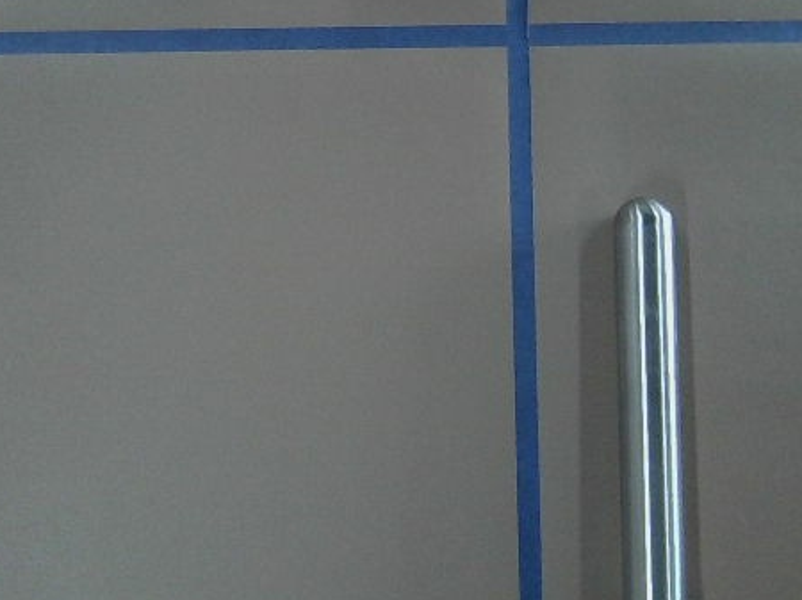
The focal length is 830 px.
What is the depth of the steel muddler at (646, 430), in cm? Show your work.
Real span: about 2.5 cm
Edges: (621, 431), (682, 430)
Span in the image = sqrt((682 - 621)^2 + (431 - 430)^2) = 61 px
Distance = focal length * real span / span in the image = 830 * 2.5 / 61 = 34.0 cm
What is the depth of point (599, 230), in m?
0.362
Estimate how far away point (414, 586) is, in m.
0.357
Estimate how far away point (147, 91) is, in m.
0.364
